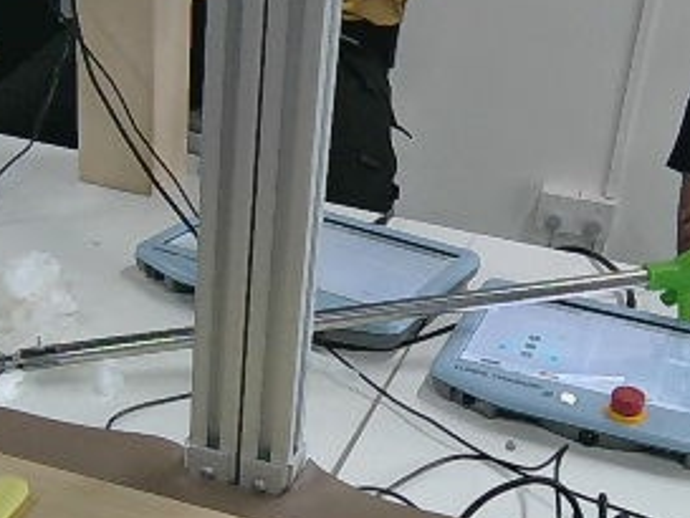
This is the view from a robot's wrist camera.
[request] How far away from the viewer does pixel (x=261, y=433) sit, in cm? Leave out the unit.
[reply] 68.0
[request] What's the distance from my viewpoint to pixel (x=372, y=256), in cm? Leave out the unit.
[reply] 122.2
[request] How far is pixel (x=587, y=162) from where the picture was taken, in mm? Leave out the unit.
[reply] 2596
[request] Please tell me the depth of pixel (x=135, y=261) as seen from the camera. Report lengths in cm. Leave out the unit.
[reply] 123.2
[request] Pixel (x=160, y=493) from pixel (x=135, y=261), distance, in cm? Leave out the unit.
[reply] 57.4
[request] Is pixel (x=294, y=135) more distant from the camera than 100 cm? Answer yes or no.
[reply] no
